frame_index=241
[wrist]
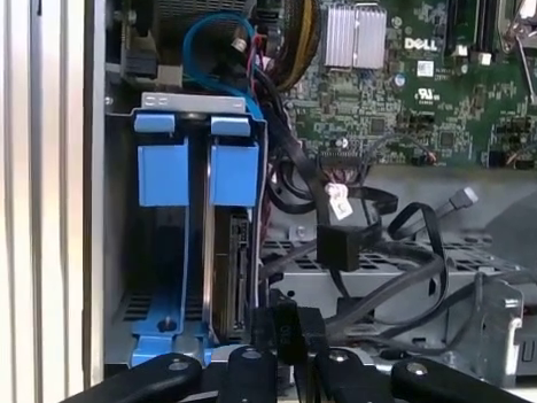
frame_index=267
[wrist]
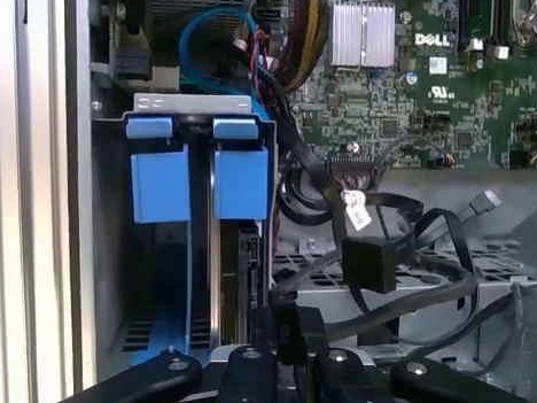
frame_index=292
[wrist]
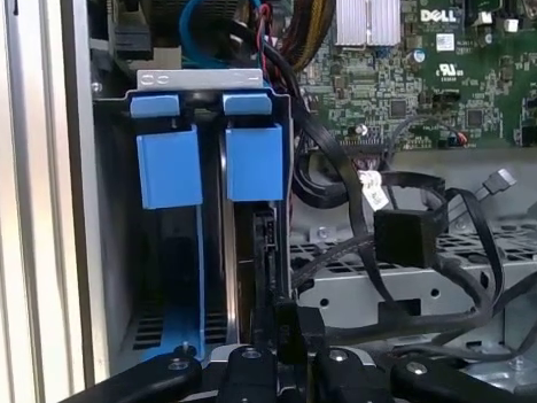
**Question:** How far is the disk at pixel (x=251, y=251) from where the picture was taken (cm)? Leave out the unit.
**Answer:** 17.2

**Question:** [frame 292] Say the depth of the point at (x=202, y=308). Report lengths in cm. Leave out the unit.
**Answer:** 20.3

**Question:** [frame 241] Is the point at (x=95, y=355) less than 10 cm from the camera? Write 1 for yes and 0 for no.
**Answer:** 0

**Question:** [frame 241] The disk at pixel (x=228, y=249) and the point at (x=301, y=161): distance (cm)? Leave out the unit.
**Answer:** 6.0

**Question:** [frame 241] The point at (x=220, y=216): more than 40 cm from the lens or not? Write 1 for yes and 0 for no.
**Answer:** 0

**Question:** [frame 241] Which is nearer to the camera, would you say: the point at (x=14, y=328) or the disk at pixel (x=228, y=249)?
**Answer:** disk at pixel (x=228, y=249)

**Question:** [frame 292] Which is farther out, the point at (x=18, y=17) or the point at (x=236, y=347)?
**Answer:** point at (x=18, y=17)

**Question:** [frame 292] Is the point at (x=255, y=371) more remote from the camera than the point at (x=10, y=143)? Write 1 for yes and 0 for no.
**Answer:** 0

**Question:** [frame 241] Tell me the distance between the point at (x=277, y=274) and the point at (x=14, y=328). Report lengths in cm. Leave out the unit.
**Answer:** 22.3

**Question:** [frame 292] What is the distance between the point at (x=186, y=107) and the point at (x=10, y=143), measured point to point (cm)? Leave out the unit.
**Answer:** 19.3

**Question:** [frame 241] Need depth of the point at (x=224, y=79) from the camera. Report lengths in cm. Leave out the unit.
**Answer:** 25.9

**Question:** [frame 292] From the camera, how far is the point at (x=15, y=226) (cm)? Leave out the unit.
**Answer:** 29.8

